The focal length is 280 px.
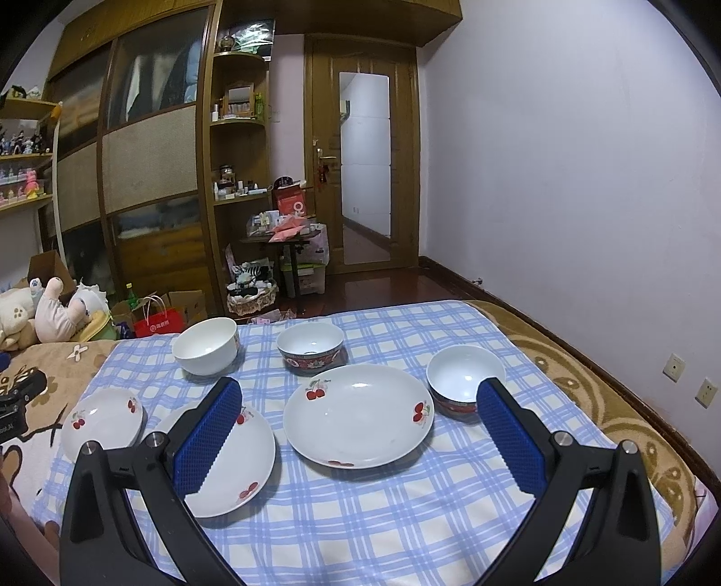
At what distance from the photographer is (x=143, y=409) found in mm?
332

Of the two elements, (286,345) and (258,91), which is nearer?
(286,345)

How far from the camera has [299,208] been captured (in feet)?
5.82

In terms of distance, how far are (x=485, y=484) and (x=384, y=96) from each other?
237.4cm

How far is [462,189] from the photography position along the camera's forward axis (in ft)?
5.58

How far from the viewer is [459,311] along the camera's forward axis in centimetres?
60.5

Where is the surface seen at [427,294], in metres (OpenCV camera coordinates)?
(0.480, -0.033, 1.923)

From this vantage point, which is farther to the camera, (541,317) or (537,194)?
(541,317)

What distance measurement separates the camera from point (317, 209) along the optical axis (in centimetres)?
197.7

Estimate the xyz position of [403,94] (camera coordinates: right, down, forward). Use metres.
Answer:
(0.350, -1.654, 1.782)

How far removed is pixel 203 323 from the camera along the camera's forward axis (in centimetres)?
49.4

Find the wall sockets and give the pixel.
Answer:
(675,368)

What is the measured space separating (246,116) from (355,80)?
1016 millimetres

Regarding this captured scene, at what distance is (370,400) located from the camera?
370 mm

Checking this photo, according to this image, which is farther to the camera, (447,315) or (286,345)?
(447,315)

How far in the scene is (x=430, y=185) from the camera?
208.5 centimetres

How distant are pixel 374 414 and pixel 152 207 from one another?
164.9cm

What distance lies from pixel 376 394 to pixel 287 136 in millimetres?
1925
